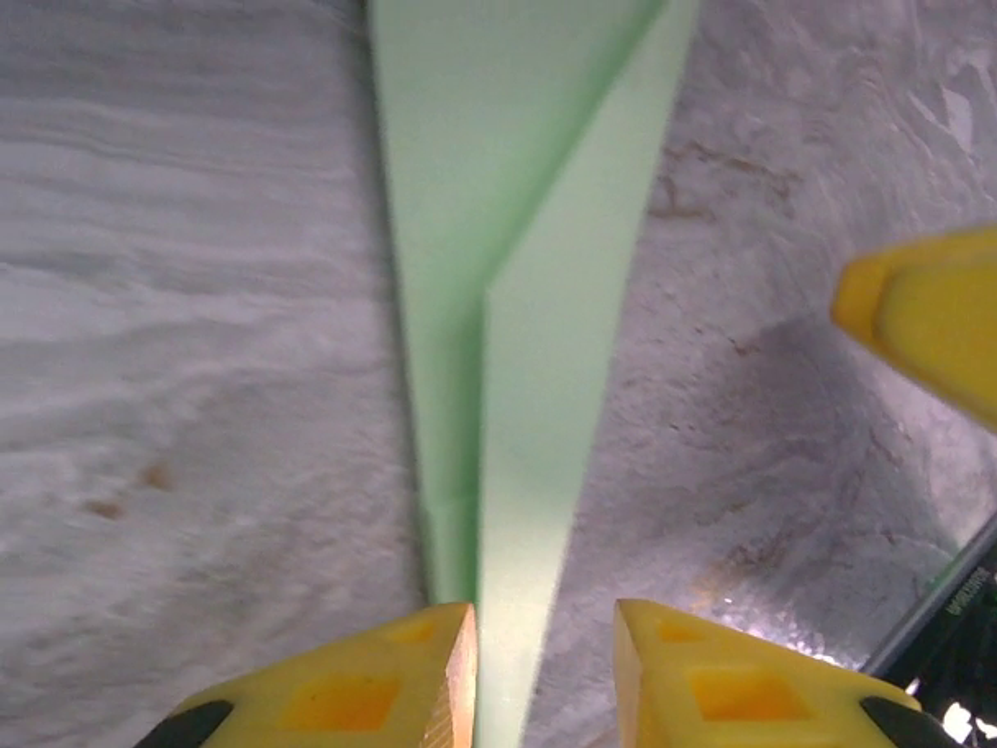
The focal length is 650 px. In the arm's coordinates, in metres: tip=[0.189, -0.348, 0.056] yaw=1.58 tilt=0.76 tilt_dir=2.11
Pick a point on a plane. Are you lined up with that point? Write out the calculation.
Plane: at (494, 246)
Where the gripper would land if lowered vertically: (405, 560)
Offset right in the picture ≈ 0.021 m
Offset up in the picture ≈ 0.061 m
Picture right, in the arm's axes = (cos(yaw), sin(yaw)) = (cos(1.58), sin(1.58)) = (-0.009, 1.000)
Picture up, in the arm's axes = (-sin(yaw), cos(yaw)) = (-1.000, -0.009)
Move = offset right × picture right + offset up × picture up = 0.021 × (-0.009, 1.000) + 0.061 × (-1.000, -0.009) = (-0.061, 0.020) m
Target = tip + move = (0.189, -0.348) + (-0.061, 0.020) = (0.128, -0.328) m
Distance to move = √((-0.061)² + 0.020²) = 0.064 m
Lined up (within 0.02 m)? 0.064 ≥ 0.02, so no
